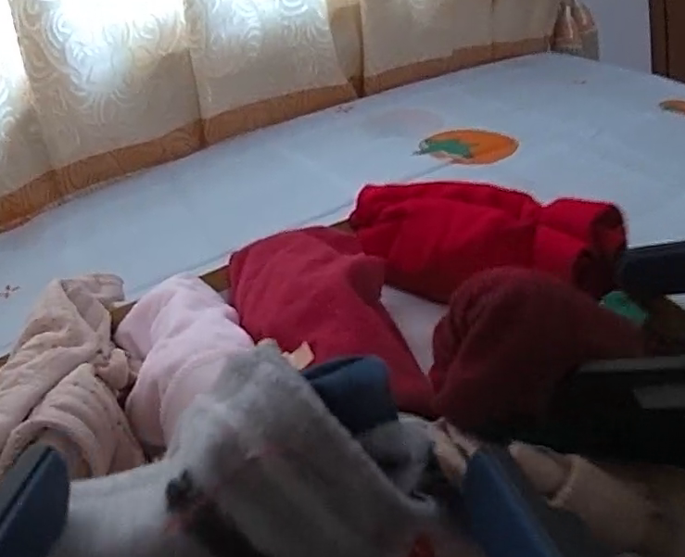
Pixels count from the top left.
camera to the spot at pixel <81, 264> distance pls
Approximately 0.378 m

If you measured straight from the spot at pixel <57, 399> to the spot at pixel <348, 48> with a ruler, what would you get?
Approximately 0.521 m

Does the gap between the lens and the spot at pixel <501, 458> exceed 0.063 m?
Yes

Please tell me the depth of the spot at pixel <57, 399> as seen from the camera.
Approximately 0.162 m

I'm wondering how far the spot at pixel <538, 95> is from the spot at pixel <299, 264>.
Approximately 0.394 m

